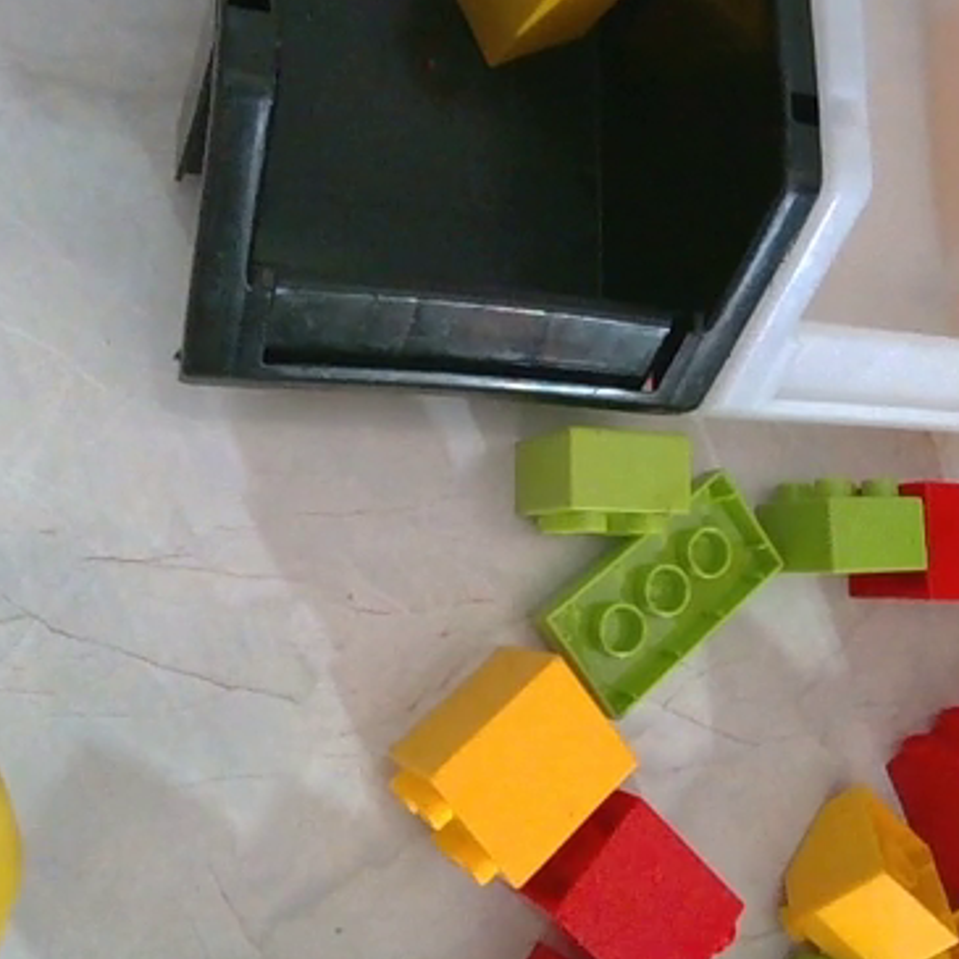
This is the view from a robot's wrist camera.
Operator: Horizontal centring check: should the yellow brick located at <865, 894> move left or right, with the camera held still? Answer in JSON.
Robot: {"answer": "left"}
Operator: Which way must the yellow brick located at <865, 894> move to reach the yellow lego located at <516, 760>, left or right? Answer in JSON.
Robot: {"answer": "left"}
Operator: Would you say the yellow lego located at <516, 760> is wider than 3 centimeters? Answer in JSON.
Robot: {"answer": true}
